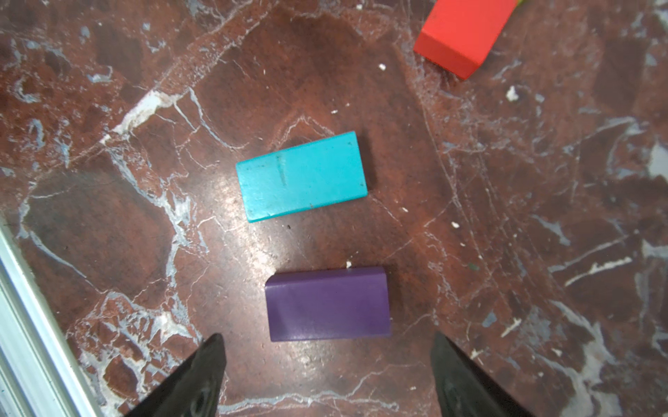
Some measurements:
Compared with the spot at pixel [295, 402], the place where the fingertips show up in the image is higher.
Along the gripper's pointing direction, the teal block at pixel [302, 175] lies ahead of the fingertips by 4.5cm.
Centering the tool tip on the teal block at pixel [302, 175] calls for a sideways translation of 1.3cm to the left.
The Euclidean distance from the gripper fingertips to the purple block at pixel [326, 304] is 2.1cm.
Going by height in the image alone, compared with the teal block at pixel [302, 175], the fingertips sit lower.
